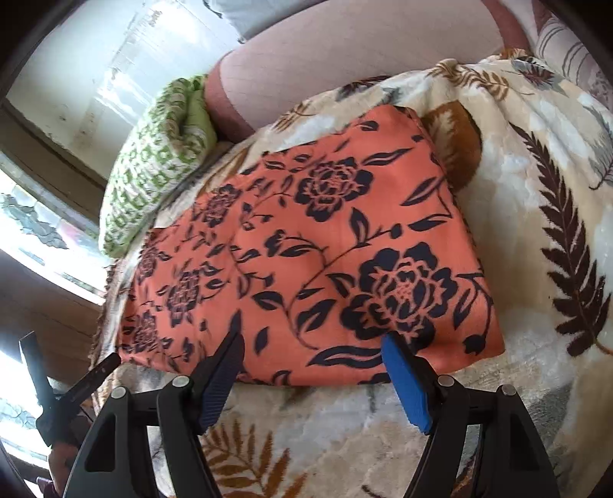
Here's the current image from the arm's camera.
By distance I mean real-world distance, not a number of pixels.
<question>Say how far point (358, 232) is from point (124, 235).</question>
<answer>About 65.5 centimeters.</answer>
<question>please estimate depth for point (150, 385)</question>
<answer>About 24.9 centimeters.</answer>
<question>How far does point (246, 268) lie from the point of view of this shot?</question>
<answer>About 21.2 centimeters.</answer>
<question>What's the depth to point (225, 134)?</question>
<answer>About 48.1 centimeters.</answer>
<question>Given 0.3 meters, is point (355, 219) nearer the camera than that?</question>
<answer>Yes.</answer>
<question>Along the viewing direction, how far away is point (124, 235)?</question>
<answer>About 50.3 centimeters.</answer>
